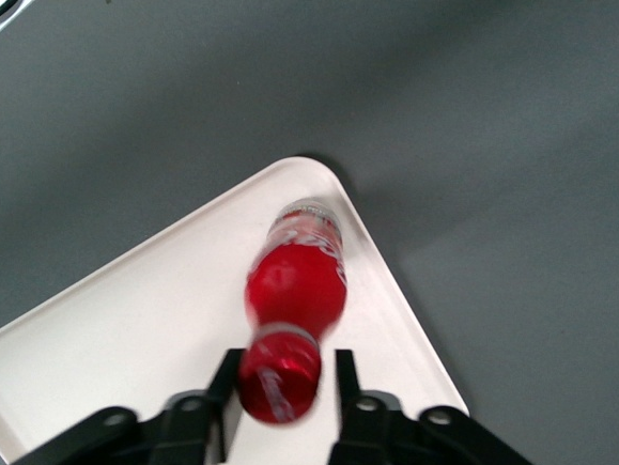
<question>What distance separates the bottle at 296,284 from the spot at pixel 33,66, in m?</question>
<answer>~0.264 metres</answer>
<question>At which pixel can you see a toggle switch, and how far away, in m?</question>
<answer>Toggle switch not found</answer>
